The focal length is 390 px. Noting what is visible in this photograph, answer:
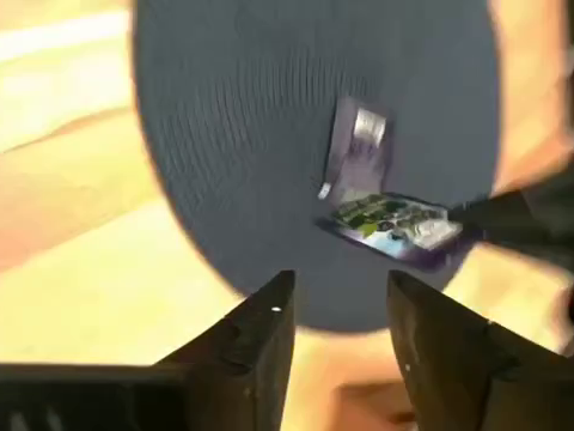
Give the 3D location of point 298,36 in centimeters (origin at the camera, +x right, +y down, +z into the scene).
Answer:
(0.8, -11.9, 25.8)

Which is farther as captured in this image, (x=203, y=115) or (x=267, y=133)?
(x=267, y=133)

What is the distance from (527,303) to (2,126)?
0.573 m

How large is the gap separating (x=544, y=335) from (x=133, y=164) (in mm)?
594

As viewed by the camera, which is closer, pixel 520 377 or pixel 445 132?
pixel 520 377

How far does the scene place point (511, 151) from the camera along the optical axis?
0.442 metres

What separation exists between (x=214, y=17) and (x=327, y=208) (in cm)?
14.3

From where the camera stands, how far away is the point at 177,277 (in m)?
0.223

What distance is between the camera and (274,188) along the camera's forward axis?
0.256 meters

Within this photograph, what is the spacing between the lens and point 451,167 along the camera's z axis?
37.3 centimetres

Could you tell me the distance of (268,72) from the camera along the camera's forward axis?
0.812ft

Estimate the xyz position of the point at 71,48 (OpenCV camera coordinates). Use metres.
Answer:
(-0.102, -0.079, 0.184)

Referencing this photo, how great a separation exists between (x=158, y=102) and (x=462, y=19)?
1.012 feet

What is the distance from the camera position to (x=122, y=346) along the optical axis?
0.682 feet

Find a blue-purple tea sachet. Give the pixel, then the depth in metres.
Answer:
(388,225), 0.205 metres

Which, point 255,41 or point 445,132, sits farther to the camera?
point 445,132

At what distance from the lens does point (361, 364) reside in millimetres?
320

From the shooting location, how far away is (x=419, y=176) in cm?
34.4
